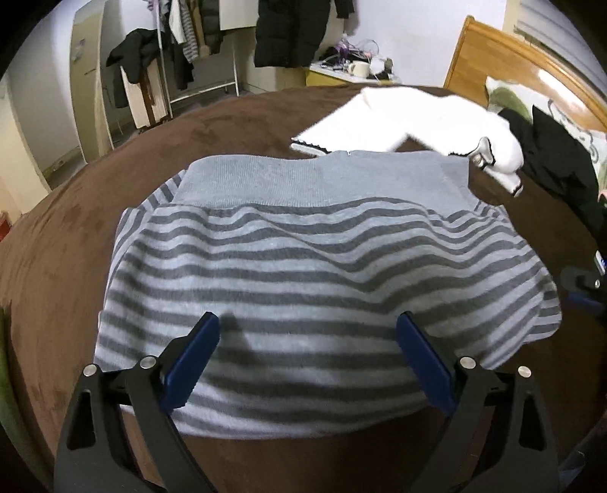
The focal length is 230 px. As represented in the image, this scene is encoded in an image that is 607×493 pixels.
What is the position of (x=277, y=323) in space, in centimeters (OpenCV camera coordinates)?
(-1.7, 4.4, 13.5)

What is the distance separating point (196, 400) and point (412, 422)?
149mm

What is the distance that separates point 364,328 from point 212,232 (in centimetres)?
13.3

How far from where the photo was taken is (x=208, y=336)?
104mm

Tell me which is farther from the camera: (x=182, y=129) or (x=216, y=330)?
(x=182, y=129)

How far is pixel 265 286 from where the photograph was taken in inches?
5.69

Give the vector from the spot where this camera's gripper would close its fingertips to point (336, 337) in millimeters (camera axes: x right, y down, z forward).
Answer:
(18, 17, 1)

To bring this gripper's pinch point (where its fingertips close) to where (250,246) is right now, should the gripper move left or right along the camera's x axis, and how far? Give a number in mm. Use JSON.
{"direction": "left", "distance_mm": 38}

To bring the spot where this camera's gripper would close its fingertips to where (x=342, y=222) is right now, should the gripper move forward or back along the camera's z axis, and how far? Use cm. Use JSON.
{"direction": "forward", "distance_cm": 5.3}

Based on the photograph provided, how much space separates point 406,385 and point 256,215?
0.161 meters

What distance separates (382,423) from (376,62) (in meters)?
1.537

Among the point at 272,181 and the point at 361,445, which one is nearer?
the point at 361,445

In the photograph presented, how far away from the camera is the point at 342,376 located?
12.1 cm

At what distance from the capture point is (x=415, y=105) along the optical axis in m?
0.375

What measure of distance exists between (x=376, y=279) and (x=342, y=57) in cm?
147.2

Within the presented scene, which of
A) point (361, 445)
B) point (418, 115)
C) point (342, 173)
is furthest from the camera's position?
point (418, 115)

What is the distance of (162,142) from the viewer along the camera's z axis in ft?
0.997

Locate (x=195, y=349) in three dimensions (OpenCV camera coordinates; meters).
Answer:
(-0.049, 0.044, 0.088)

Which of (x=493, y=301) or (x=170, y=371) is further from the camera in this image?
(x=493, y=301)

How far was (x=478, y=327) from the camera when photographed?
0.415ft

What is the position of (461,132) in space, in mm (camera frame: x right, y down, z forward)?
(313, -237, 344)

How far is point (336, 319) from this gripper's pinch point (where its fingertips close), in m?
0.021

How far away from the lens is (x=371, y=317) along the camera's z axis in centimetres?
13.8

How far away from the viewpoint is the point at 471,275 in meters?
0.150

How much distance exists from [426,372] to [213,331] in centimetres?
10.5

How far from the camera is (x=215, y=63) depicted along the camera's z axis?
1.348 m

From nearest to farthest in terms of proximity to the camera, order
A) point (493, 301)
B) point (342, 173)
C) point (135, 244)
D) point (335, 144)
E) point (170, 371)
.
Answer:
point (170, 371), point (493, 301), point (135, 244), point (342, 173), point (335, 144)
